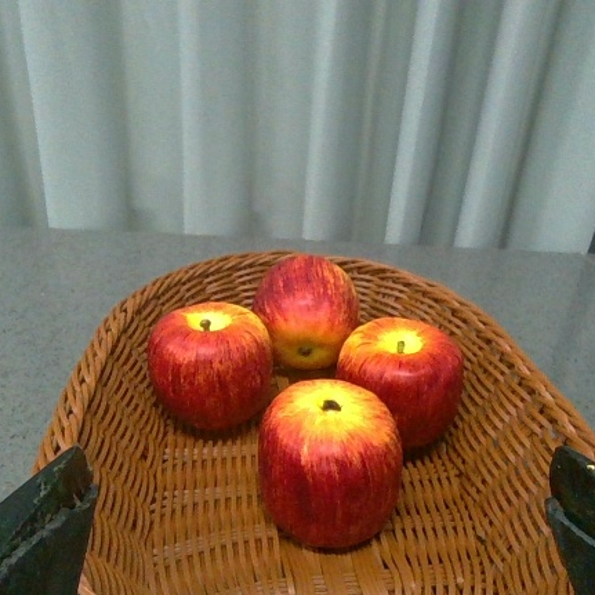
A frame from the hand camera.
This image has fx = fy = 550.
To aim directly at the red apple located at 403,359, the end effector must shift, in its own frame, down.
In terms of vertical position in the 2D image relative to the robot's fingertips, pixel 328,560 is further down.
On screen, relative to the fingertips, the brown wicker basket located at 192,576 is lower.
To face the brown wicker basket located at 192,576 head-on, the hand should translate 38 mm to the left and 139 mm down.
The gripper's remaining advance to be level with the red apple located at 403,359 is 162 mm.
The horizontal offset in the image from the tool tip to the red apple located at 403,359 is 65 mm to the right.
